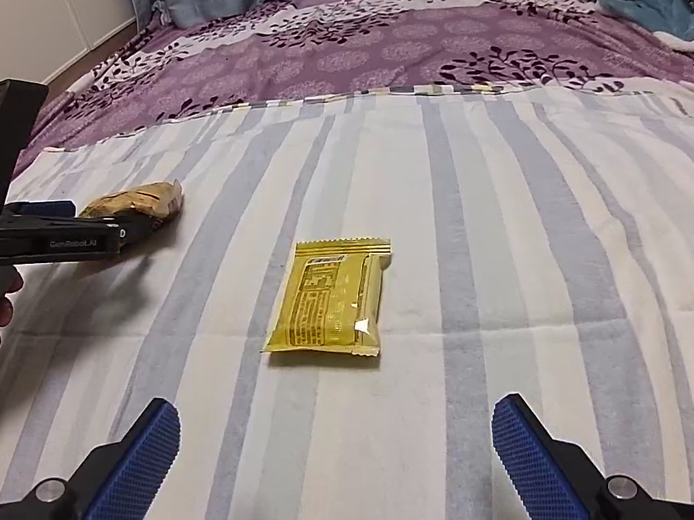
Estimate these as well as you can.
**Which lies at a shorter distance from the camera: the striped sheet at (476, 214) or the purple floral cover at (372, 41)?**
striped sheet

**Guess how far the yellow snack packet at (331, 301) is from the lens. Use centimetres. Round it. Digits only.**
20

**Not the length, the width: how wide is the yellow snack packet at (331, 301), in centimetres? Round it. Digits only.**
5

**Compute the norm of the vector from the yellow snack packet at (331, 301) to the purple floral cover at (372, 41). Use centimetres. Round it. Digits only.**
73

